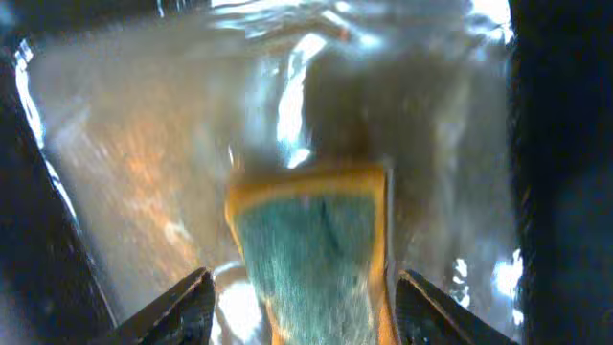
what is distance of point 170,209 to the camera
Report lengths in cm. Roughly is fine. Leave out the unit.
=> 12
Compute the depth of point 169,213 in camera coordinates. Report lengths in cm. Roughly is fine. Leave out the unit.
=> 12
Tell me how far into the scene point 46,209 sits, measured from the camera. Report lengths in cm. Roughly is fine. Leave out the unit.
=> 12
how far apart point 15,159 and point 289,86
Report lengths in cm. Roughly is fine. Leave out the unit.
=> 10
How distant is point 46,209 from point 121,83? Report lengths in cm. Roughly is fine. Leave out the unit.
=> 6
